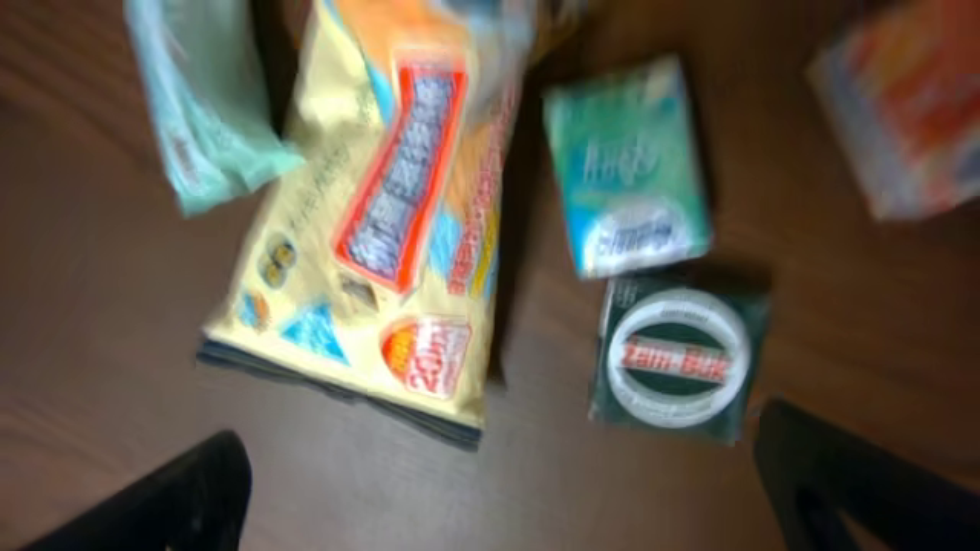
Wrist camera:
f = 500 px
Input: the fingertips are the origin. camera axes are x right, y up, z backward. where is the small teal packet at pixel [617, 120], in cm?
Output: (5.1, 9.4, -9.5)
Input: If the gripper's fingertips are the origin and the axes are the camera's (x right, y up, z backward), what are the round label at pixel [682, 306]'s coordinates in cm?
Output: (8.1, 2.1, -11.0)
